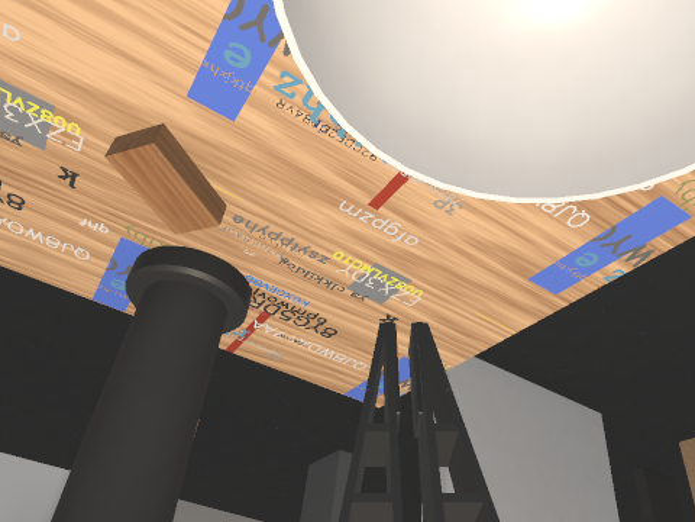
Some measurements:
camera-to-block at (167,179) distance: 322 mm.
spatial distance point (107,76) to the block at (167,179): 60 mm.
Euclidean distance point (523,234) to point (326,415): 2523 mm.
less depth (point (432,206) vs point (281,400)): Point (432,206).
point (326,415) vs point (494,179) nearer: Point (494,179).
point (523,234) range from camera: 346 mm.
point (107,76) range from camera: 293 mm.
